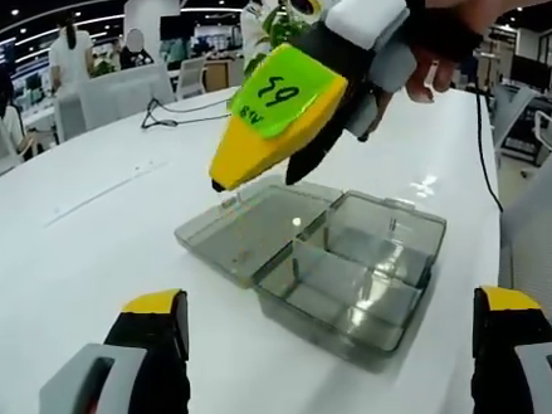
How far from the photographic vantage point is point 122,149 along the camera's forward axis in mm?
591

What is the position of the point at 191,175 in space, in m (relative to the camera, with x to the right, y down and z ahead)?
(-0.147, -0.051, 0.442)

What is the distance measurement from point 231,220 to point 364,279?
0.499 ft

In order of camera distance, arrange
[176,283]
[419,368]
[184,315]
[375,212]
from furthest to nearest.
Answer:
[375,212] → [176,283] → [419,368] → [184,315]

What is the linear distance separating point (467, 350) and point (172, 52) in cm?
405.5

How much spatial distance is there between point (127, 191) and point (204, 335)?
31.2cm

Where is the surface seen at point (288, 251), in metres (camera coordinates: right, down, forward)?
(0.010, 0.038, 0.228)

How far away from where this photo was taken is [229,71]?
150.10 inches

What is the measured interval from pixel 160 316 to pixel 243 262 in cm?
15.1

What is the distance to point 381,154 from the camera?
472mm

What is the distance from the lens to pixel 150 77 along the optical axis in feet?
3.300

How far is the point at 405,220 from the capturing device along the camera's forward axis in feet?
0.820

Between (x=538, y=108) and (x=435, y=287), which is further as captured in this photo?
(x=538, y=108)

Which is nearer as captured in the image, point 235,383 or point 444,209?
point 235,383

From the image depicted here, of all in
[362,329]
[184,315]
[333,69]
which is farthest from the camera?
[362,329]

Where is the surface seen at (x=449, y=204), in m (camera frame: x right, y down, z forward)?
(0.243, 0.002, 0.318)

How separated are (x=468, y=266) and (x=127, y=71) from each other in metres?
1.281

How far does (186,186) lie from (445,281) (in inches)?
14.93

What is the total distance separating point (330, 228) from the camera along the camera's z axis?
271 millimetres

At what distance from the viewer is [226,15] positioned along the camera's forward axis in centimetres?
461.0

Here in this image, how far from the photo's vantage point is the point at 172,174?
45.1cm

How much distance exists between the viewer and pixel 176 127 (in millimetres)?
703

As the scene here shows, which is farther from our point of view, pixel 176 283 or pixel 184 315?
pixel 176 283
